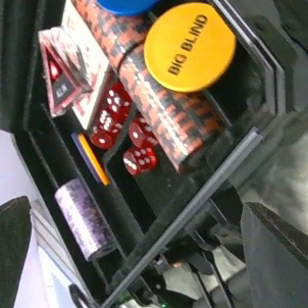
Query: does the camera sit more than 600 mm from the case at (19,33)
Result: no
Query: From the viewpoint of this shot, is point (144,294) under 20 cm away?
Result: no
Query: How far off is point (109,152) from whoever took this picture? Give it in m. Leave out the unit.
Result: 0.353
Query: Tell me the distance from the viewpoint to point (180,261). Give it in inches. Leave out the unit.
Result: 10.9
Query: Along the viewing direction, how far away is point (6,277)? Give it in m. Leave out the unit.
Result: 0.124
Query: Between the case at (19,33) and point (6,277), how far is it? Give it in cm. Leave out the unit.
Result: 27.6
